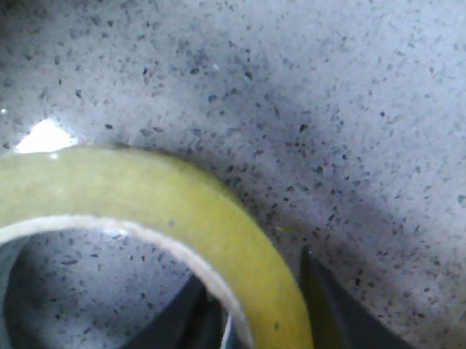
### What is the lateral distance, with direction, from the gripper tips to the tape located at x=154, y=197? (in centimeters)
Approximately 2.5 cm left.

